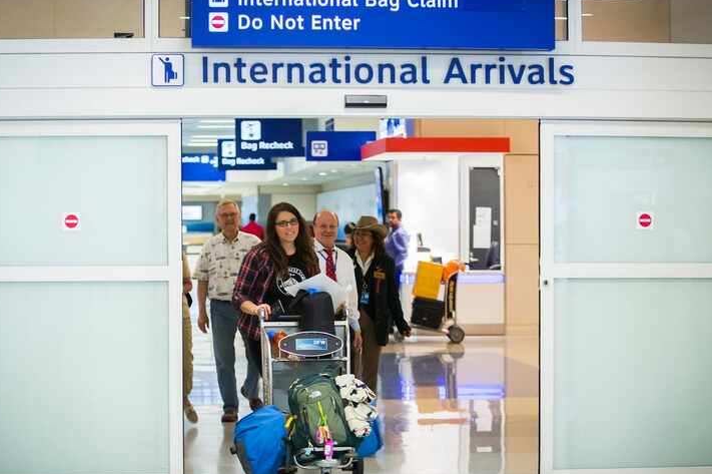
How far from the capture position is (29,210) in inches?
240

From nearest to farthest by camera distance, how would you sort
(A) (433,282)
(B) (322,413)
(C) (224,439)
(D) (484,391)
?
(B) (322,413) < (C) (224,439) < (D) (484,391) < (A) (433,282)

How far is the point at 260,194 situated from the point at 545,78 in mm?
41103

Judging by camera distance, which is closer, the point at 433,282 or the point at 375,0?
the point at 375,0

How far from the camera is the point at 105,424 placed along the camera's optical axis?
19.9 ft

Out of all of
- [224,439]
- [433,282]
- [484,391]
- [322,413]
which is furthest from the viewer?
[433,282]

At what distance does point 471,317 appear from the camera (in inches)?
605

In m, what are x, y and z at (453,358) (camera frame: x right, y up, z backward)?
(1.19, -1.48, -12.95)

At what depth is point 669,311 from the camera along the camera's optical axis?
638 cm

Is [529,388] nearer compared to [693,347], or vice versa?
[693,347]

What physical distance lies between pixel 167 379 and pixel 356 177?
26.9 m

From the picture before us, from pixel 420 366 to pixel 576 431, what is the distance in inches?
235

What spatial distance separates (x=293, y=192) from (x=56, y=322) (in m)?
39.8

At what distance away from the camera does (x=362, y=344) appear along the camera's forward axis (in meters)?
7.18

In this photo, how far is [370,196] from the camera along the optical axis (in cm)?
3055

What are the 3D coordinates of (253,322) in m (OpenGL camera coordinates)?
(-0.65, -0.55, -6.77)

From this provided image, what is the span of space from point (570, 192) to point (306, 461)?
2211mm

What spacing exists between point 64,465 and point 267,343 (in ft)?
4.45

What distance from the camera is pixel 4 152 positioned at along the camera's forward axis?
608cm

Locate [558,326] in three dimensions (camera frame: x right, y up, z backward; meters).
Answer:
(1.20, -0.53, -6.26)

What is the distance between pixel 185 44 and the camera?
6.04m

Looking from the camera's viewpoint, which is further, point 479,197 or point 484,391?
point 479,197

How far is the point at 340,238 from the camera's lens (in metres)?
34.4
